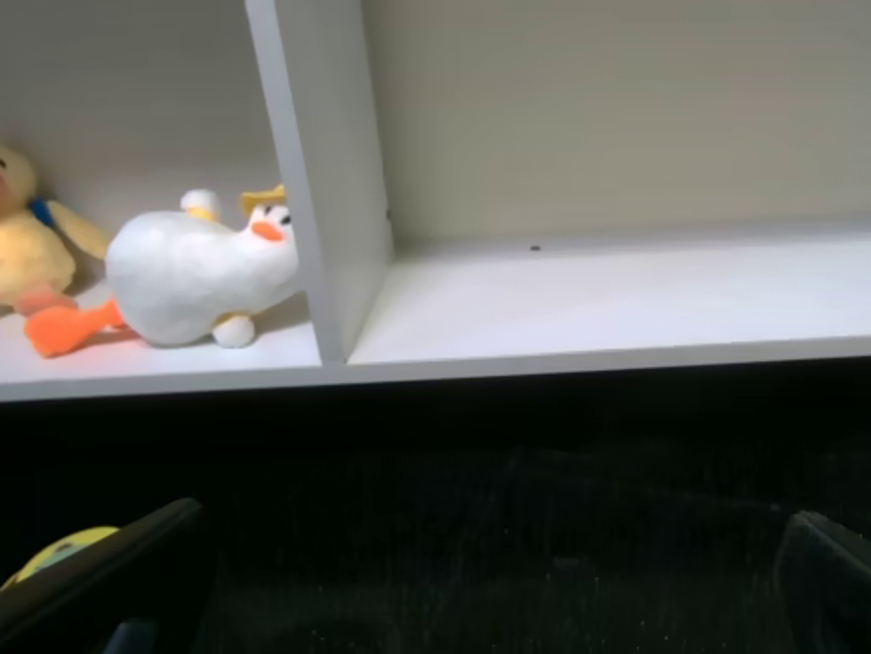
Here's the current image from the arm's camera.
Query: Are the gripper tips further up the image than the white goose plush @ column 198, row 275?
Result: no
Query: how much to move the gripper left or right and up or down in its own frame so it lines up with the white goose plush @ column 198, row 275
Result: left: 163 millimeters, then down: 49 millimeters
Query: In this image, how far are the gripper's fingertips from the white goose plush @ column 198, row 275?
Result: ~276 millimeters
